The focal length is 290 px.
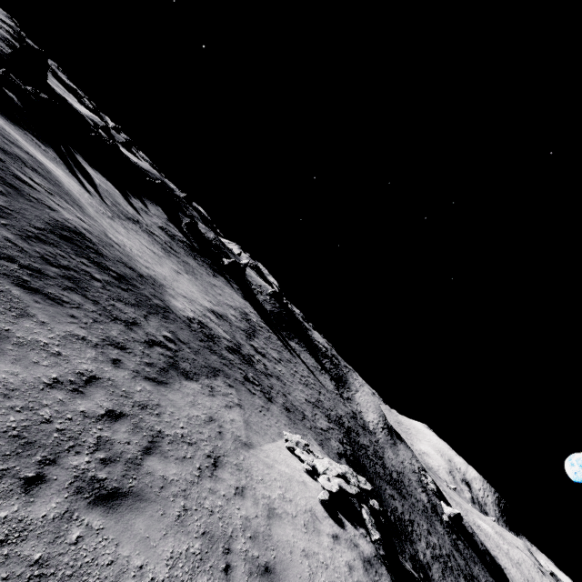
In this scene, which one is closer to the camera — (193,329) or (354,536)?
(354,536)

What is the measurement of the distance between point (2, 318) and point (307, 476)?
1159cm

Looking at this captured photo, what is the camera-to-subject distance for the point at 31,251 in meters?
8.94

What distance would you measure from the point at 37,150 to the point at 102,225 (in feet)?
33.5

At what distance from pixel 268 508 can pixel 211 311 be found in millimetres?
18820

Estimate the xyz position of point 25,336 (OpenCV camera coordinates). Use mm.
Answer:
(-5935, 1008, 6516)

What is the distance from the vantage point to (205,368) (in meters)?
13.4

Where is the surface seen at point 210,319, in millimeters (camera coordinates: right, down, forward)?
(-6192, 2204, 22391)

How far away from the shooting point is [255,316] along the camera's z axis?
47344 mm

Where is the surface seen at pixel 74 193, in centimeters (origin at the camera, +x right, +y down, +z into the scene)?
(-1223, -551, 1641)

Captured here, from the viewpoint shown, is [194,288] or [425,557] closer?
[194,288]

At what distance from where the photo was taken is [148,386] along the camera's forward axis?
28.7 feet

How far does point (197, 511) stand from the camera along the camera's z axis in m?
6.57

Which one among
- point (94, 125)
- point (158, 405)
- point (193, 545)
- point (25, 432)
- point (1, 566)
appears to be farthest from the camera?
point (94, 125)

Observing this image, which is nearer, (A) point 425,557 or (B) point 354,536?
(B) point 354,536

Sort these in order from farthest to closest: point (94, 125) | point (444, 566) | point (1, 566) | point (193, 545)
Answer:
point (94, 125) → point (444, 566) → point (193, 545) → point (1, 566)

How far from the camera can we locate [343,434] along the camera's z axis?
3666 centimetres

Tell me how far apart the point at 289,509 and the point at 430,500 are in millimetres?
54105

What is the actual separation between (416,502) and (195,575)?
163 ft

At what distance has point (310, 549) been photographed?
8375mm

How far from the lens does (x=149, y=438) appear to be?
7152 millimetres

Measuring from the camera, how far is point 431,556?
31469mm

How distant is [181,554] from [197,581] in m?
0.53
